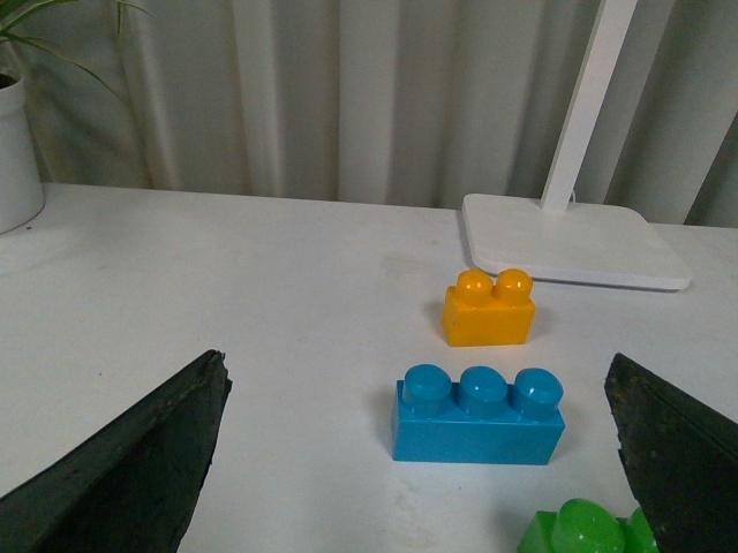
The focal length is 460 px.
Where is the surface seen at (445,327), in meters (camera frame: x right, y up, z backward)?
(0.064, -0.037, -0.381)

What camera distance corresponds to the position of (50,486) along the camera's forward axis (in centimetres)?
6.2

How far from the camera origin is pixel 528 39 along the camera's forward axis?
1.708 ft

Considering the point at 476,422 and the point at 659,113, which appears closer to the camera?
the point at 476,422

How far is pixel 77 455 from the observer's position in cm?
6.8

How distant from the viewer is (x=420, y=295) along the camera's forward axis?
42.9 cm

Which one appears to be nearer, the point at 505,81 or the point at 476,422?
the point at 476,422

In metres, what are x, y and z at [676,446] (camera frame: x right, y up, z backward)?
(0.054, -0.028, -0.079)

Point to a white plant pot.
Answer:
(14, 150)

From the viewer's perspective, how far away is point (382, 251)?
49.4 cm

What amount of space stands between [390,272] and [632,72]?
14.90 inches

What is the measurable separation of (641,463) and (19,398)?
0.37m

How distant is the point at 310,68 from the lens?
0.59 metres

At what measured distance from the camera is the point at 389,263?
474 millimetres

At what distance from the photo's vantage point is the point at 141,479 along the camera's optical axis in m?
0.07

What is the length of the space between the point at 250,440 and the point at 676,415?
0.26m

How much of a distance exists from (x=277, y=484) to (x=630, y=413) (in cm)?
22.3
